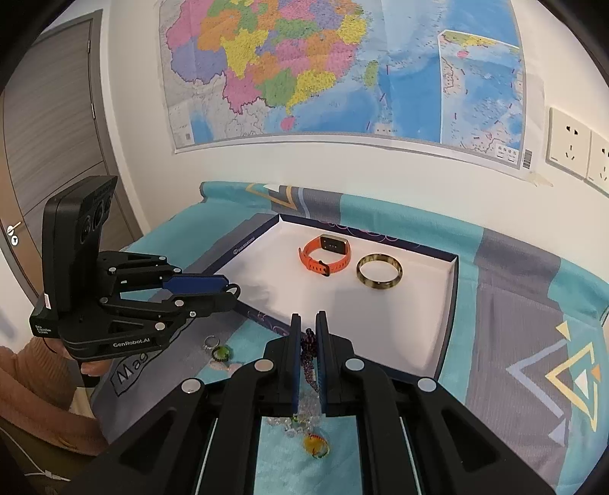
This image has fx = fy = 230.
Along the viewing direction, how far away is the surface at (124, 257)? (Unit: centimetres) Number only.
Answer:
17.2
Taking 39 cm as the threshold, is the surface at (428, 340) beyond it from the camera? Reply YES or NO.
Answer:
NO
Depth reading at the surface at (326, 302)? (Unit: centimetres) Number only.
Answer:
27.3
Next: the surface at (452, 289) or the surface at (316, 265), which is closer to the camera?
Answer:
surface at (452, 289)
